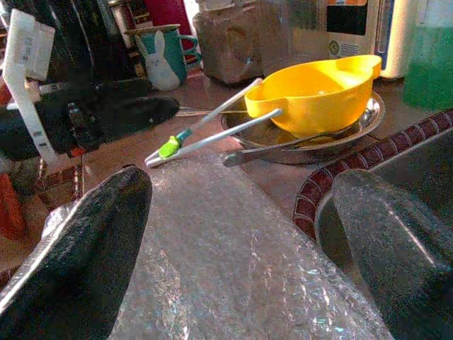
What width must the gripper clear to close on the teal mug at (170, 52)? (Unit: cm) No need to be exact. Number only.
10
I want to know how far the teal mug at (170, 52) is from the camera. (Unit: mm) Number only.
485
